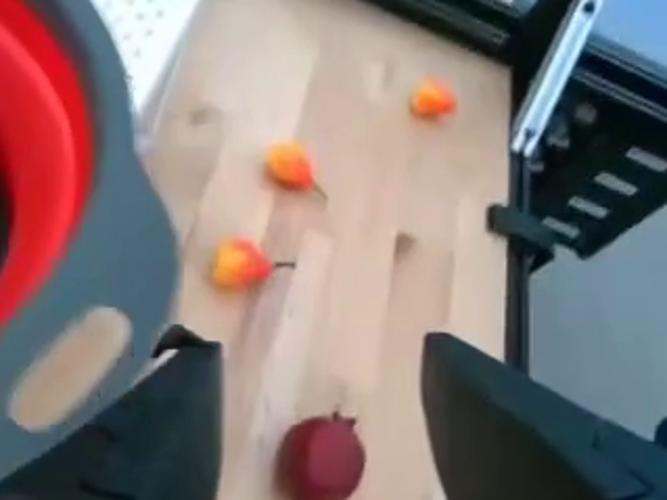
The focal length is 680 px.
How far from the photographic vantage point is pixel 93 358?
0.151 m

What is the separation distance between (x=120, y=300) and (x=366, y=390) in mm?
293

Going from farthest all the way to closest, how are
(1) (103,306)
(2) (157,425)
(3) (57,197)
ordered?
(3) (57,197), (1) (103,306), (2) (157,425)

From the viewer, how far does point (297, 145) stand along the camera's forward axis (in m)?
0.511

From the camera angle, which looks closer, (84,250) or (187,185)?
(84,250)

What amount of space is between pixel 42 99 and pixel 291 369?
9.78 inches

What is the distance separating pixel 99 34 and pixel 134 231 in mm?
69

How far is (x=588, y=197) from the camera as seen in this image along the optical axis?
78.0cm

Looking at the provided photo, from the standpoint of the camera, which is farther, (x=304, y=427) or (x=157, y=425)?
(x=304, y=427)

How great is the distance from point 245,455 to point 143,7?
0.244 metres

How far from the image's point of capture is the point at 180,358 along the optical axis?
93 mm

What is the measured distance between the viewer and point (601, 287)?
1946 mm

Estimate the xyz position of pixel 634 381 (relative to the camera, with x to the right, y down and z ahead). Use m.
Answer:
(0.753, 0.332, 1.805)

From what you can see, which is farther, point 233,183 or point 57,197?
point 233,183

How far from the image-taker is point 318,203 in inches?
19.30

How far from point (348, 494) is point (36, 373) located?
0.243 meters

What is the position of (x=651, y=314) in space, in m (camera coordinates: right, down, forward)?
(0.867, 0.178, 1.972)

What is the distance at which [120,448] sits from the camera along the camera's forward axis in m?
0.066

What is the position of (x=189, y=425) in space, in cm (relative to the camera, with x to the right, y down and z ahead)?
(-1.6, 2.0, 7.5)

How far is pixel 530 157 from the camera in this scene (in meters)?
0.616

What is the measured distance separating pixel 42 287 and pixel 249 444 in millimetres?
254

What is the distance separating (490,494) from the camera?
0.276 ft

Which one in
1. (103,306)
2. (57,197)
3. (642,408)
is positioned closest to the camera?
(103,306)
